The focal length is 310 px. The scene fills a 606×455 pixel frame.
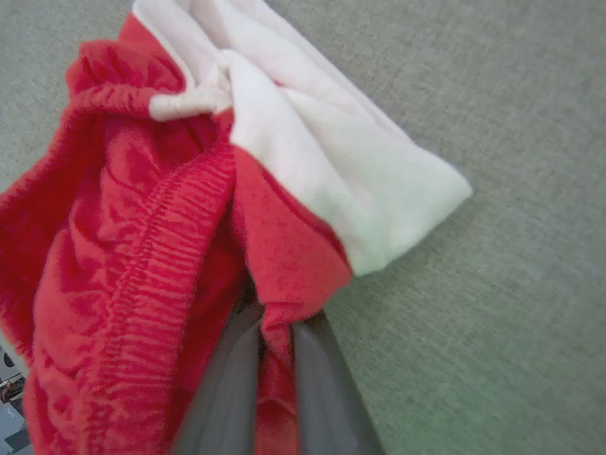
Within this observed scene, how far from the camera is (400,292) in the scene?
0.105 m

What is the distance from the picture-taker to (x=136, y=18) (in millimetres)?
100

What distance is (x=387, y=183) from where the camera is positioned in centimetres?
9.2

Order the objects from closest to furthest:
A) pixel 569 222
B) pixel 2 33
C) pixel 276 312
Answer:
pixel 276 312 < pixel 569 222 < pixel 2 33

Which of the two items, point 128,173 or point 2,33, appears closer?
point 128,173

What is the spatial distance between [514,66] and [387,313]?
92 millimetres

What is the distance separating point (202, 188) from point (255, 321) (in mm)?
38

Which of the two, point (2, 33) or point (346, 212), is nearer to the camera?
point (346, 212)

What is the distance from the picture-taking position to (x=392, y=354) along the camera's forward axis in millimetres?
104

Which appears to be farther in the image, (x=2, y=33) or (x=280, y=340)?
(x=2, y=33)

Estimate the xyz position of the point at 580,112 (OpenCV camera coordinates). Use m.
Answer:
(0.087, -0.036, 0.101)

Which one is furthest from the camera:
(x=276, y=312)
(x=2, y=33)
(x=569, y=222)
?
(x=2, y=33)

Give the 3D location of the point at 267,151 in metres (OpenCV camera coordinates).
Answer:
(-0.010, -0.021, 0.085)

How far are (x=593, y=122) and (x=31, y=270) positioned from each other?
195 millimetres

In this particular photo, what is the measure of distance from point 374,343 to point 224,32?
4.68 inches

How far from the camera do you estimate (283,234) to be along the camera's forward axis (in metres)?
0.080

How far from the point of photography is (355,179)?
3.60 inches

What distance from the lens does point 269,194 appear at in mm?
82

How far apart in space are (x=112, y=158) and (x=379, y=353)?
0.105 m

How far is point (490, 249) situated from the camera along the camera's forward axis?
0.332 feet

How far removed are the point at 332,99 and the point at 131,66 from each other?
0.066 m

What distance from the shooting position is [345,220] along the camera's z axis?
85 mm

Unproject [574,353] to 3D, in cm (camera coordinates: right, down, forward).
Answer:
(7.9, 3.7, 9.5)
